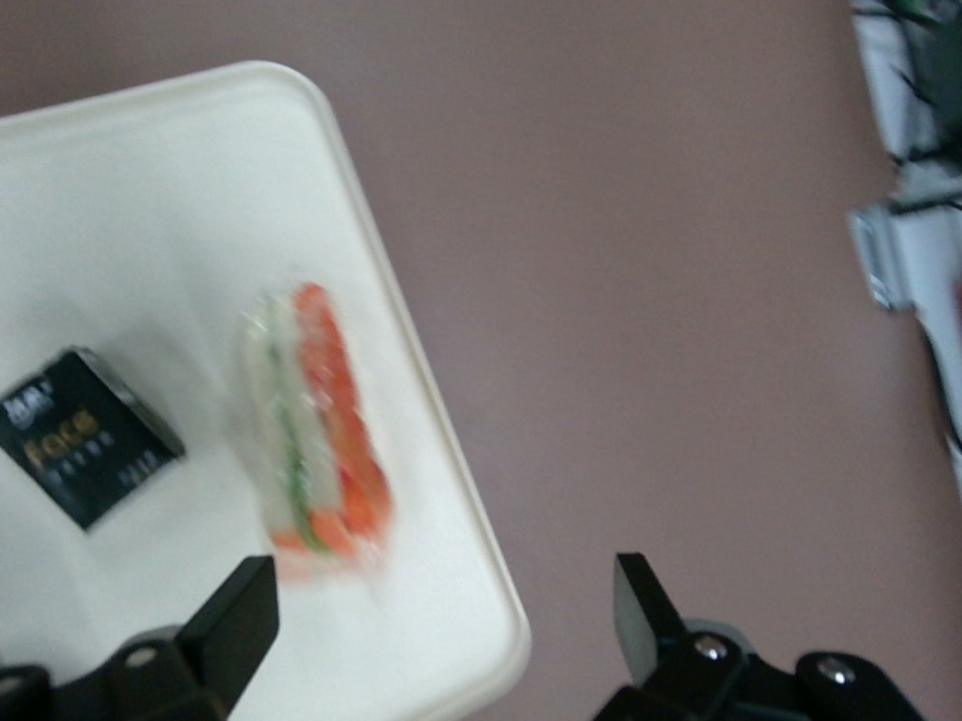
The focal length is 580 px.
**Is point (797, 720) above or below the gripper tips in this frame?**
below

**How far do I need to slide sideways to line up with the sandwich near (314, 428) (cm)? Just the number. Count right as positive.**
-7.7

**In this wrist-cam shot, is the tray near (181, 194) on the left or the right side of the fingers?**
left

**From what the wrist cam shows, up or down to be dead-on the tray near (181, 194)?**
up

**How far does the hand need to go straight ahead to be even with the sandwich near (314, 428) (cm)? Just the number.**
13.4

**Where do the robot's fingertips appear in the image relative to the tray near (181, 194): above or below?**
below

